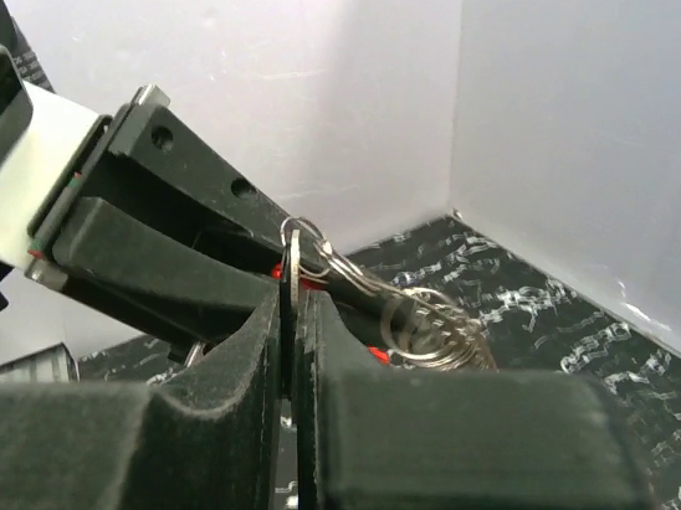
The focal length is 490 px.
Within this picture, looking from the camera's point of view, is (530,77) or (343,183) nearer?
(530,77)

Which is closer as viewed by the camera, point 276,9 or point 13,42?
point 13,42

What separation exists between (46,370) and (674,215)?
0.871m

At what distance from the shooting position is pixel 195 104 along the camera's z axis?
646mm

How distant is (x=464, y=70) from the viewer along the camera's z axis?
2.777ft

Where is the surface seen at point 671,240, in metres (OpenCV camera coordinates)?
(0.431, -0.020, 0.648)

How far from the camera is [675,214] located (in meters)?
0.634

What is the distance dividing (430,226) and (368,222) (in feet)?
0.401

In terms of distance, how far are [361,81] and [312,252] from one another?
65.0 centimetres

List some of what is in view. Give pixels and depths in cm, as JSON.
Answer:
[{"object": "keys", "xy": [291, 262], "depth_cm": 13.5}]

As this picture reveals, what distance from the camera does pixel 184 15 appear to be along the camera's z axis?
0.586 meters

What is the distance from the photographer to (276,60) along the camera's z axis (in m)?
0.675

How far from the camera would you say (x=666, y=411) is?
586 millimetres

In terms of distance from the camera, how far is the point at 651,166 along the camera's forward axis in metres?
0.640

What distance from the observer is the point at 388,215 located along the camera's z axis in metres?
0.934

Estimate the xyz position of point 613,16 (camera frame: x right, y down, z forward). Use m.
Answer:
(0.345, -0.302, 0.618)

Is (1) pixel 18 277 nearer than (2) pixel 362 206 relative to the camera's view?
Yes

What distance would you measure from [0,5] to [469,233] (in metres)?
0.858
